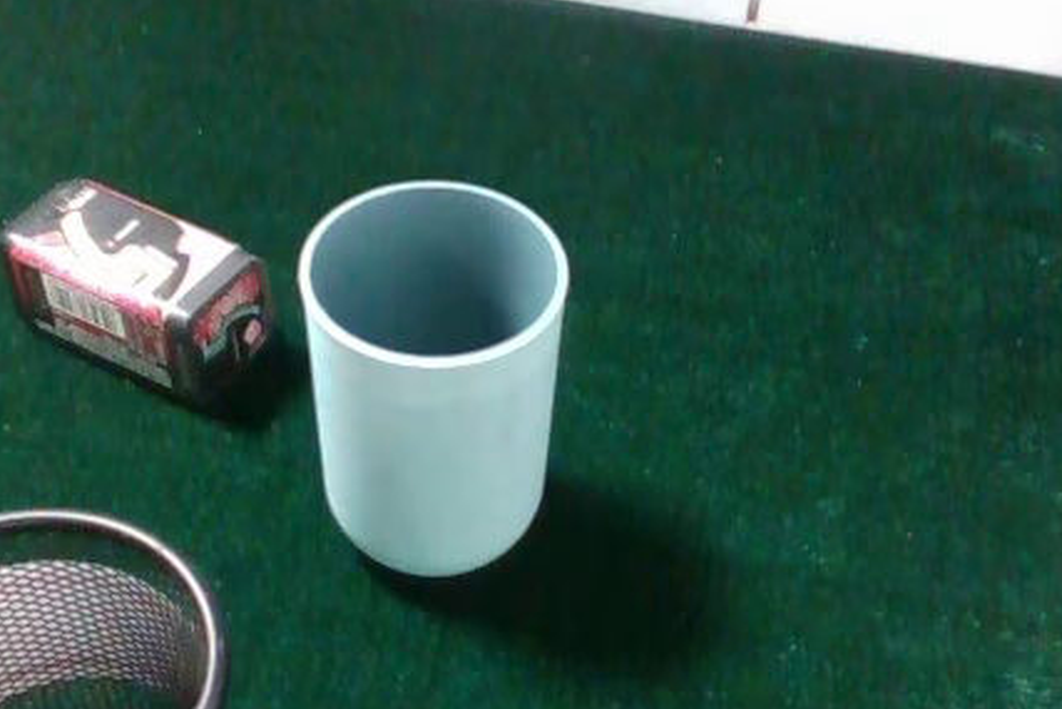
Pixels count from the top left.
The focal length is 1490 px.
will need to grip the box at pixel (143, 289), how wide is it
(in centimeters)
It measures about 5.3 centimeters.
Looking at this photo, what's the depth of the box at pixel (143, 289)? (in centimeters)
Looks like 47.9 centimeters.
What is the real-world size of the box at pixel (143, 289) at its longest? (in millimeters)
I'd guess 93 millimeters.
